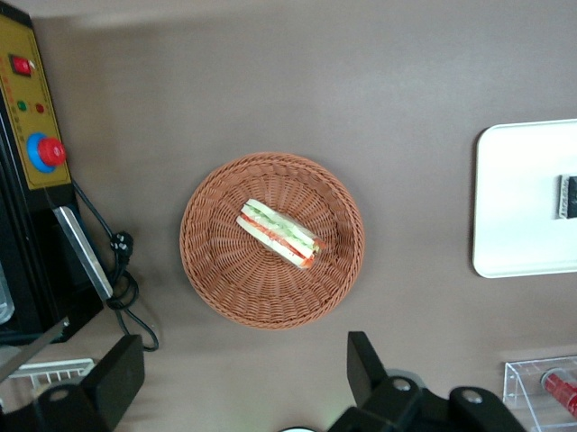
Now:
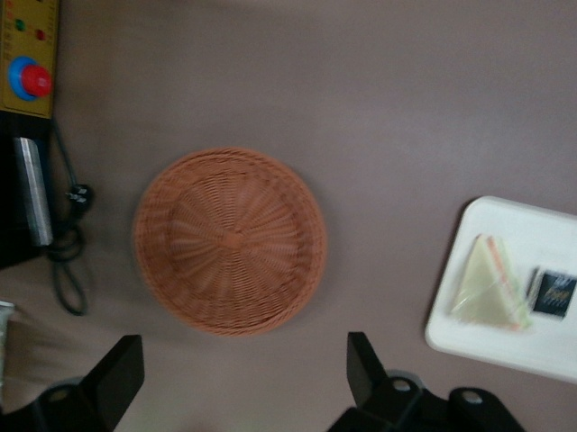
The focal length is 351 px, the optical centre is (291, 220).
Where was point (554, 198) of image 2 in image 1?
[558, 106]
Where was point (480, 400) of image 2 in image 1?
on the gripper
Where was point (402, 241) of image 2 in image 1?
[427, 191]
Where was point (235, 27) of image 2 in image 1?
[212, 41]
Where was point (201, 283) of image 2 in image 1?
[255, 287]
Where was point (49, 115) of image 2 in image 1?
[69, 179]
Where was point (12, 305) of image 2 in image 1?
[91, 360]
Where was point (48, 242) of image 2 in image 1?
[109, 294]
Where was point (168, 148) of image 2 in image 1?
[186, 175]
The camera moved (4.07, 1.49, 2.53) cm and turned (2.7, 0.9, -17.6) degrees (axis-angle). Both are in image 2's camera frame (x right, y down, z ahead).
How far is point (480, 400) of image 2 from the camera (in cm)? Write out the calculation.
In image 1: it moves with the camera, so can't triangulate
Depth ≈ 9.6 cm
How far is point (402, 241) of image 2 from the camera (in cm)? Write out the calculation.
In image 1: (427, 191)
Lens distortion: small
With the camera's turn undone = (427, 191) rotated by (-2.7, -0.9, 17.6) degrees = (421, 249)
Disparity in x = 421 - 402 = 19 px
Pixels from centre = 421 - 291 = 130 px
Depth = (focal length · move right - pixels from centre · move ahead) / disparity = (351 · 4.07 - 130 · 2.53) / 19 = (1428.57 - 328.9) / 19 = 1099.67 / 19 = 57.9 cm
